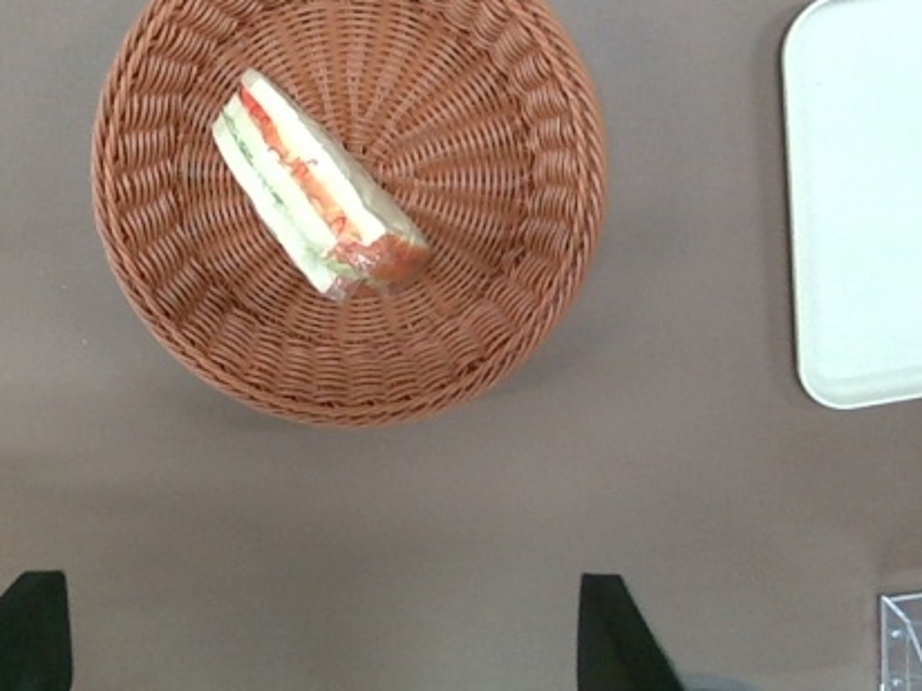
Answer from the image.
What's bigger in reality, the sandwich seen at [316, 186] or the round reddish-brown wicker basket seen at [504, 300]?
The round reddish-brown wicker basket
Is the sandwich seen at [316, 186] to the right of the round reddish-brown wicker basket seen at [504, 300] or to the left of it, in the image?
Left
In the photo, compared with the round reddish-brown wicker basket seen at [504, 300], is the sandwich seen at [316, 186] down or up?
Up
